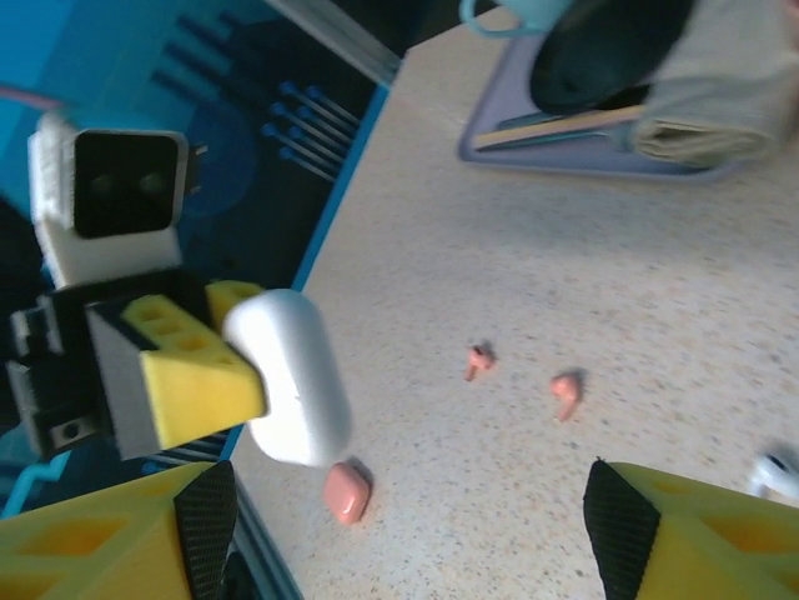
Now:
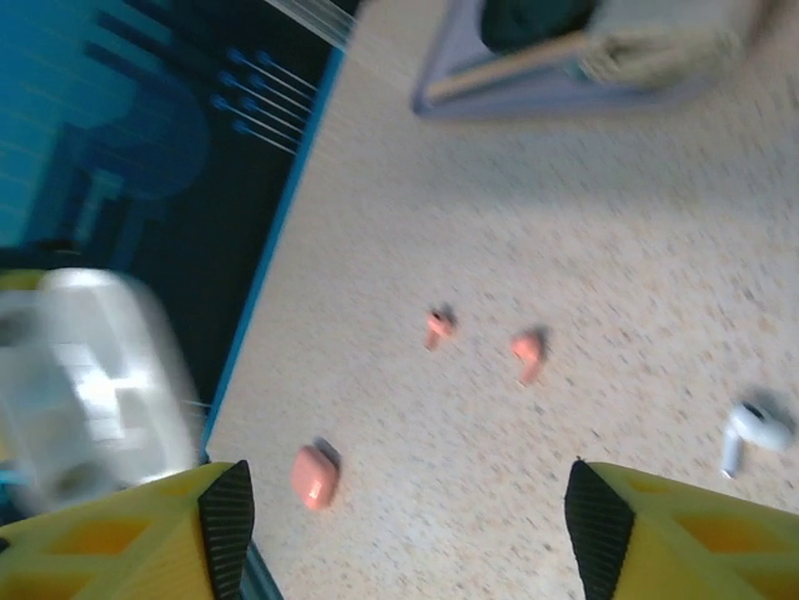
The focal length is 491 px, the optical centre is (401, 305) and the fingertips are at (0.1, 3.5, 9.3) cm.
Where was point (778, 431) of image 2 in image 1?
[798, 482]
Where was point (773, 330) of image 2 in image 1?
[795, 392]
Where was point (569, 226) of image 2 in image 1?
[609, 280]
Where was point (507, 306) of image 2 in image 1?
[547, 348]
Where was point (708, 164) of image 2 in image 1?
[741, 238]
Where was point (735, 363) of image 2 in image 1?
[761, 418]
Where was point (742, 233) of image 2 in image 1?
[770, 303]
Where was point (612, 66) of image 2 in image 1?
[656, 143]
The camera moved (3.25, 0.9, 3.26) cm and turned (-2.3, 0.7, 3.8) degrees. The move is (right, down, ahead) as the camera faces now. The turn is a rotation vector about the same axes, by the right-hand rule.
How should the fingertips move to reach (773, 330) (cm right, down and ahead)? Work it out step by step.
Match in image 1: (795, 392)
Lens distortion: small, but there's too little parallax to triangulate reliably
Estimated depth ≈ 20.8 cm
Right of the camera ≈ 16.0 cm
Down from the camera ≈ 1.1 cm
Offset = (right, down, depth) − fingertips = (16.0, 1.1, 20.8) − (0.1, 3.5, 9.3) = (15.9, -2.4, 11.5) cm
Between the fingers? no
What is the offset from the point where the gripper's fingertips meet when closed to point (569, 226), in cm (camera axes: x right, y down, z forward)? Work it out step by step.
Match in image 1: (609, 280)
Lens distortion: small
Without the rotation = (609, 280) rotated by (2.3, -0.7, -3.8) degrees = (600, 247)
Parallax in x = 600 − 569 = 31 px
Pixels from centre = 600 − 401 = 199 px
Depth = (focal length × move right − pixels from centre × move ahead) ÷ parallax = (491 × 3.25 − 199 × 3.26) ÷ 31 = (1595.75 − 648.74) ÷ 31 = 947.01 ÷ 31 = 30.5 cm
Right of the camera = (x − centre x) × depth ÷ focal length = (569 − 401) × 30.5 ÷ 491 = 10.4 cm
Down from the camera = (y − centre y) × depth ÷ focal length = (226 − 305) × 30.5 ÷ 491 = -4.9 cm
Offset = (right, down, depth) − fingertips = (10.4, -4.9, 30.5) − (0.1, 3.5, 9.3) = (10.3, -8.4, 21.2) cm
Between the fingers? no
